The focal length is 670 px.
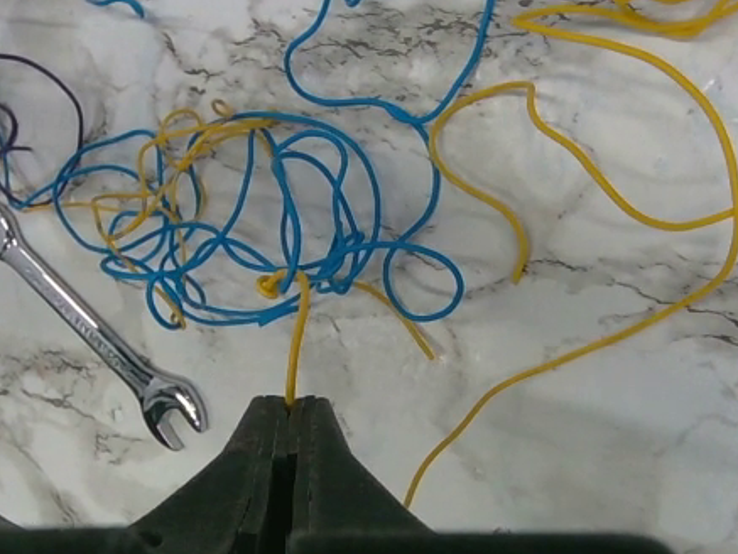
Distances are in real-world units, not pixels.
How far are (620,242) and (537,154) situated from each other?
3.5 cm

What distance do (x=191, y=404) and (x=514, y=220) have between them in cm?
14.5

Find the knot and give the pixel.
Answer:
(271, 282)

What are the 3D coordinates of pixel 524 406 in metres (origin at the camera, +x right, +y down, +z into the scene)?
(0.049, 0.041, 0.212)

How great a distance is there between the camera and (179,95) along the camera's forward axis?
0.823 ft

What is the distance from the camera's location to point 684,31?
0.607ft

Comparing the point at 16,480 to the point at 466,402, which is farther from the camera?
the point at 16,480

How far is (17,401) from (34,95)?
5.66 inches

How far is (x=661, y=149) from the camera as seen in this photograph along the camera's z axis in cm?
19.0

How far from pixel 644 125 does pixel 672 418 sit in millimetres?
83

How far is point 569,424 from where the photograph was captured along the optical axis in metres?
0.206

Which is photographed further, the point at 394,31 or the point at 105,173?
the point at 105,173

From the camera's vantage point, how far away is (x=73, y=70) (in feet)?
0.887

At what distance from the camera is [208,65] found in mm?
244

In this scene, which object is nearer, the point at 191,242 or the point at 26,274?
the point at 191,242

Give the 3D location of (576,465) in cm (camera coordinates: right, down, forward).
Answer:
(6.4, 5.9, 20.7)

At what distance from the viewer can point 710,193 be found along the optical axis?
0.610 ft

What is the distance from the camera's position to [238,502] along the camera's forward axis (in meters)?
0.082

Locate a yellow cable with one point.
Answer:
(298, 336)
